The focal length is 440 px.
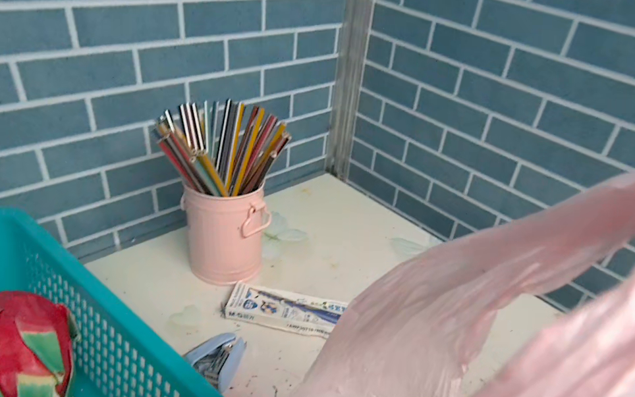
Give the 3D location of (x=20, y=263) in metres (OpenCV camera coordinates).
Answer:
(-0.297, 0.063, 0.445)

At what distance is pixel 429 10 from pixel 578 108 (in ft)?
0.810

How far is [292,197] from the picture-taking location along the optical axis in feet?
2.442

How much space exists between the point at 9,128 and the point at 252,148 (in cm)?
24.6

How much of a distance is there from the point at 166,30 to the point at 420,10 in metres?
0.361

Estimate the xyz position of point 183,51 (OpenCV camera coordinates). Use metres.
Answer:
(-0.165, -0.160, 0.595)

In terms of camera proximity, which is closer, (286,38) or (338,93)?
(286,38)

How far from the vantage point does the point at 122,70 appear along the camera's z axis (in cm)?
54.7

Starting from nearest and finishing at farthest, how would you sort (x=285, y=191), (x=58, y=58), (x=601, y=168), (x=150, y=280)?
(x=58, y=58), (x=150, y=280), (x=601, y=168), (x=285, y=191)

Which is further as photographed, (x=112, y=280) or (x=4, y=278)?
(x=112, y=280)

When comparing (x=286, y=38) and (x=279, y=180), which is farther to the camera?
(x=279, y=180)

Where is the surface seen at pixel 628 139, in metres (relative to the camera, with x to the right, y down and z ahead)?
(0.373, -0.061, 0.547)

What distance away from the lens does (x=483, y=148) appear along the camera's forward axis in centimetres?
68.2

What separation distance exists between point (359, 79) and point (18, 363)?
64.2 centimetres

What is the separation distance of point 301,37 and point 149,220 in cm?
34.0

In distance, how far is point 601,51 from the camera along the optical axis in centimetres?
55.3

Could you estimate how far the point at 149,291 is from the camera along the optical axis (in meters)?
0.521

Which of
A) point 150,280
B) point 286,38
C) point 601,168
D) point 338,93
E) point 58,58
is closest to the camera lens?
point 58,58

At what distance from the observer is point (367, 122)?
82.7 centimetres

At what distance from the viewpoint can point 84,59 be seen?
1.691 feet

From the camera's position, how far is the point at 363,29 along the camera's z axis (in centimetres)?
77.6

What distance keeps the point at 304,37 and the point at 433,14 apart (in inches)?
7.48

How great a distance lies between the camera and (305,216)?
69.7cm
